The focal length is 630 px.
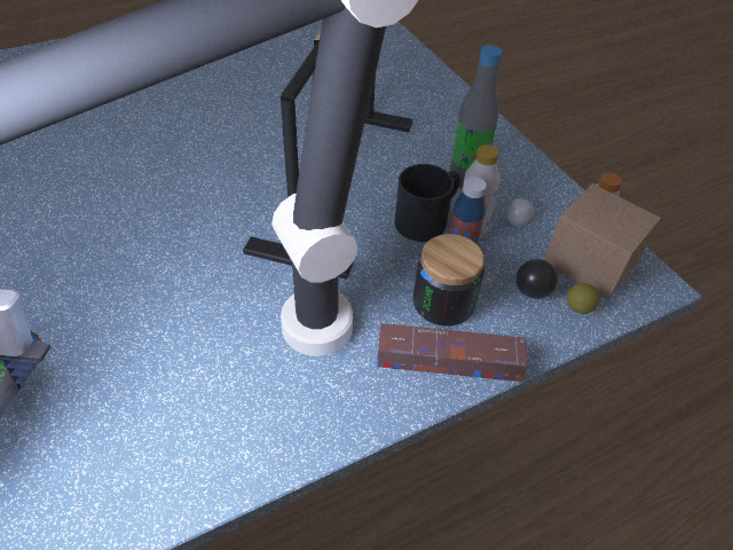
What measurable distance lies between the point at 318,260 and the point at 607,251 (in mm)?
411

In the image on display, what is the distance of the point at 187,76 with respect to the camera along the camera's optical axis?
124.3 centimetres

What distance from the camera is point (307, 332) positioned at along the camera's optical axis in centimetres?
79.8

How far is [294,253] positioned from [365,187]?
0.386 m

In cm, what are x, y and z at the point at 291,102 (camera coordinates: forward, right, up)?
(72.0, -8.6, 19.7)

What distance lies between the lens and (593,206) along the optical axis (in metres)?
0.886

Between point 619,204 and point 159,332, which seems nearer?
point 159,332

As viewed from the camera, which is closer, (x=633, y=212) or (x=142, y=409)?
(x=142, y=409)

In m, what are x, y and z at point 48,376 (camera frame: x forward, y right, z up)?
(0.783, -0.394, -0.126)

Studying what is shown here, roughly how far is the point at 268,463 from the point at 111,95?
430 mm

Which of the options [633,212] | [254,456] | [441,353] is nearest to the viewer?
[254,456]

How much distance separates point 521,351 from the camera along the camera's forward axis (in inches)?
31.09

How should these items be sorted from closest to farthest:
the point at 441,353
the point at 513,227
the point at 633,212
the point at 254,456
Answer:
the point at 254,456 → the point at 441,353 → the point at 633,212 → the point at 513,227

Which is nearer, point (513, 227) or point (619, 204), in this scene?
point (619, 204)

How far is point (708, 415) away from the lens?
1.652m

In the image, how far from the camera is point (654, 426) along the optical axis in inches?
63.94

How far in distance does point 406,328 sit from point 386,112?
53.1 cm

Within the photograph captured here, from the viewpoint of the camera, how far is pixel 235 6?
0.479 meters

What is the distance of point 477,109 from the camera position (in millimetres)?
941

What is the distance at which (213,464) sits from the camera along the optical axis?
0.715m

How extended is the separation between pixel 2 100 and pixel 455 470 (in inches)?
51.65

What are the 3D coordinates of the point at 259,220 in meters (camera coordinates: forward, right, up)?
(0.980, -0.166, 0.085)

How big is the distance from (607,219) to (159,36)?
0.637 m
